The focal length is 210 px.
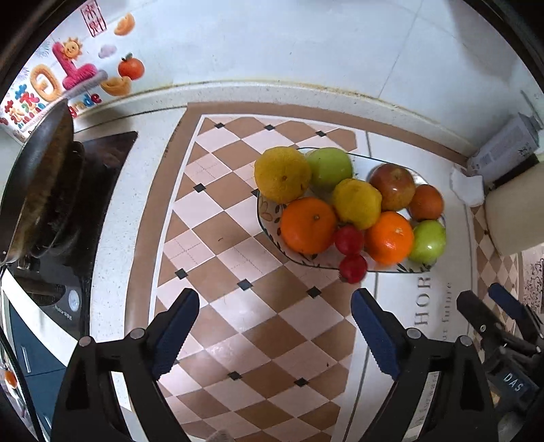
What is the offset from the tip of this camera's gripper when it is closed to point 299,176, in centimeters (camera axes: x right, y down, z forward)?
(2.5, -9.0, 7.0)

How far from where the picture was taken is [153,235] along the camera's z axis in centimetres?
25.5

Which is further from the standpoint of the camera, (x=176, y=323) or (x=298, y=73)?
(x=298, y=73)

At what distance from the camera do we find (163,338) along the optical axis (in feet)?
0.230

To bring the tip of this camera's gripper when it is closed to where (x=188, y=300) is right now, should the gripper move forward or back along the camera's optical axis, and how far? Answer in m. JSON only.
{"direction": "back", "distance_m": 0.032}

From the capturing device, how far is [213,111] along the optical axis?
1.035 feet

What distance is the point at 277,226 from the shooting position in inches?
9.59

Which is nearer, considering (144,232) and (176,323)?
(176,323)

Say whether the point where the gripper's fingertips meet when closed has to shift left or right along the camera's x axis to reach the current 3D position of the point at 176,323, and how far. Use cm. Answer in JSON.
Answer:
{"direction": "left", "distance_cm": 4.5}

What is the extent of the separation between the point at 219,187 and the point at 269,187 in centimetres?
10.2

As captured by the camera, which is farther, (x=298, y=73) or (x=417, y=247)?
(x=298, y=73)

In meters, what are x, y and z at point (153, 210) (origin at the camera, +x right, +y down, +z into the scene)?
(-0.174, -0.030, 0.265)

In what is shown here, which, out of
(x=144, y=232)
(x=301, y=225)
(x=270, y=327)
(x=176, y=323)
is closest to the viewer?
(x=176, y=323)

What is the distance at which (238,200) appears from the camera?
10.63 inches

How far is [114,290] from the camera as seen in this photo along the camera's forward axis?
232mm

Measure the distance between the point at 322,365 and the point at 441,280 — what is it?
0.732ft

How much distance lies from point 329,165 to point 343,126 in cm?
14.7

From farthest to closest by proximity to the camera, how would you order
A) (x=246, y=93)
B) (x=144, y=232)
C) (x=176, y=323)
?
(x=246, y=93)
(x=144, y=232)
(x=176, y=323)

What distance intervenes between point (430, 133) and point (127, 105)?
633 millimetres

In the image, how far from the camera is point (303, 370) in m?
0.213

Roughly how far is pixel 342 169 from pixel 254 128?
0.166 metres

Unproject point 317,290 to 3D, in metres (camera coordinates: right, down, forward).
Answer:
(0.053, 0.071, 0.241)

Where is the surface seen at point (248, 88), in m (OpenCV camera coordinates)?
(-0.043, -0.241, 0.288)

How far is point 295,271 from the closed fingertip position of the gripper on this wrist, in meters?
0.120

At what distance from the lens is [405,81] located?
221mm

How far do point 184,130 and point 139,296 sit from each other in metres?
0.274

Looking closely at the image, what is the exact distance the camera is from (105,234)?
254 mm
